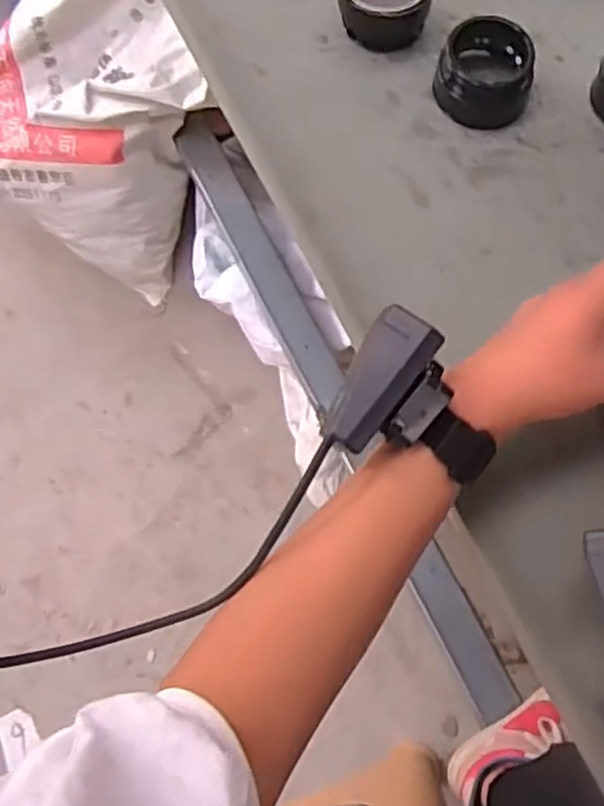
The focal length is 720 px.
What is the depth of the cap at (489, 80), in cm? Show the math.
Endpoints: (483, 16), (483, 131)
Physical span ≈ 7.5 cm
Span in the image = 131 − 16 = 115 px
Depth = focal length × physical span ÷ span in the image = 720 × 7.5 ÷ 115 = 47.0 cm
